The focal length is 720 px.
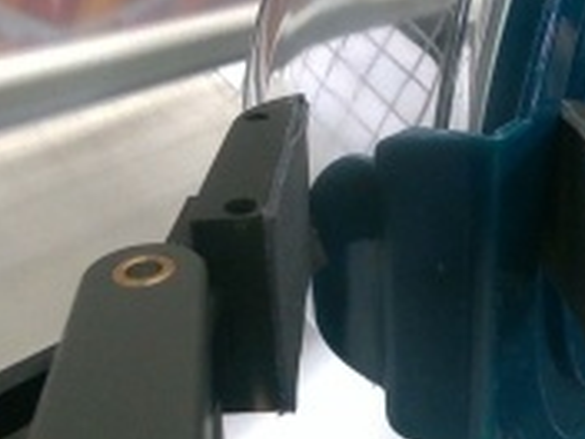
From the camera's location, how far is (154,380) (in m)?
0.064

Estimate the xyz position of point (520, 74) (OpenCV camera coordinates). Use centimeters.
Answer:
(3.4, -2.2, 10.3)

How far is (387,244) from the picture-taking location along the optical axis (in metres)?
0.113

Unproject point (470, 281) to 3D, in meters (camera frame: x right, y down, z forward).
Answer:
(0.027, 0.009, 0.107)

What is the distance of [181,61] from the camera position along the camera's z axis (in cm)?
20.9

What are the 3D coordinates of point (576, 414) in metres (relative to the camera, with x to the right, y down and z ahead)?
(0.062, 0.042, 0.153)

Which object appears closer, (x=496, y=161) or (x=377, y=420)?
(x=496, y=161)

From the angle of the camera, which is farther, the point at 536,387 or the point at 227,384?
the point at 536,387

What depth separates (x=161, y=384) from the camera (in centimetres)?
6.3

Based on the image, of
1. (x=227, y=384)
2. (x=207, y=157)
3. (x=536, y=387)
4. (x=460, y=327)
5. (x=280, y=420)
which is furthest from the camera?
(x=207, y=157)

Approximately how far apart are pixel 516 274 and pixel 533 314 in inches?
0.55

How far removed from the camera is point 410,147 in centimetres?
10.2

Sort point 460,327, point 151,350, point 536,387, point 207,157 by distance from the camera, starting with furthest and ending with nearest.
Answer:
point 207,157, point 536,387, point 460,327, point 151,350

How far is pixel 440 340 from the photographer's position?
115mm

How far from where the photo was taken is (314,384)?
0.391 meters

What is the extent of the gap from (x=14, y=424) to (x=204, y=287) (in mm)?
24

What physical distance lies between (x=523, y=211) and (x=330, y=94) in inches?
1.97

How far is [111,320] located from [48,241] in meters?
0.320

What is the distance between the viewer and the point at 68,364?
66 mm

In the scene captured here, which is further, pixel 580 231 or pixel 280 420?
pixel 280 420

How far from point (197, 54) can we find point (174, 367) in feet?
0.523

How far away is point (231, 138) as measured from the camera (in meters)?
0.104
